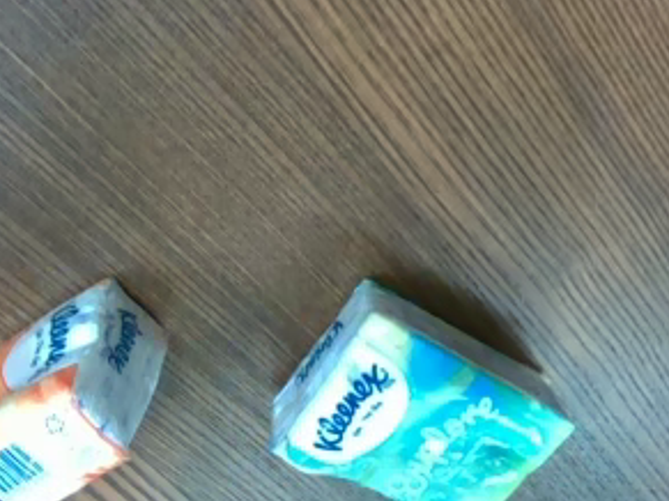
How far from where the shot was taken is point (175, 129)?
0.197 metres

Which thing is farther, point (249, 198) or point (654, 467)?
point (654, 467)

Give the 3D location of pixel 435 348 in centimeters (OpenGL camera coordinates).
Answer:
(2.8, -2.6, -20.2)

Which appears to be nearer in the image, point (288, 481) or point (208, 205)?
point (208, 205)

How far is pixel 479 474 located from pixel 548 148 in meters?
0.097

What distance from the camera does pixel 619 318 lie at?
230mm

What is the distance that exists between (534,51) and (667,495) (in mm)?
172

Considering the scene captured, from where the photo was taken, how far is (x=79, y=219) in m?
0.205

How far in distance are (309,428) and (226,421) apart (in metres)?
0.042

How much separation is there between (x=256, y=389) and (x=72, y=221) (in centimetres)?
7.4

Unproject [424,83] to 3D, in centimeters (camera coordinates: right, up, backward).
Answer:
(2.4, 4.4, -19.5)

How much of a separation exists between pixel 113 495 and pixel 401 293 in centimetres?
11.6

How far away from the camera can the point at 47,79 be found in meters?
0.189

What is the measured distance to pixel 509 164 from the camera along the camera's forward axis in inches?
8.13

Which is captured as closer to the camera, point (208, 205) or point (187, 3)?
point (187, 3)

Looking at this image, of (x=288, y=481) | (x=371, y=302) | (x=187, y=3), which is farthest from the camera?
(x=288, y=481)

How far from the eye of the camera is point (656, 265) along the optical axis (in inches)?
8.80

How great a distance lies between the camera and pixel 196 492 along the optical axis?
24.8cm

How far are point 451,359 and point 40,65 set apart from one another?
0.130m

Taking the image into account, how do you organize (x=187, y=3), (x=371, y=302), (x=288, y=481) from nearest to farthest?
1. (x=187, y=3)
2. (x=371, y=302)
3. (x=288, y=481)

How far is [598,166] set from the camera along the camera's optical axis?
20.8cm

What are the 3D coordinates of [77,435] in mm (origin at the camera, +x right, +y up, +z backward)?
(-58, -42, -172)

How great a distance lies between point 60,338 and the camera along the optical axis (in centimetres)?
19.2
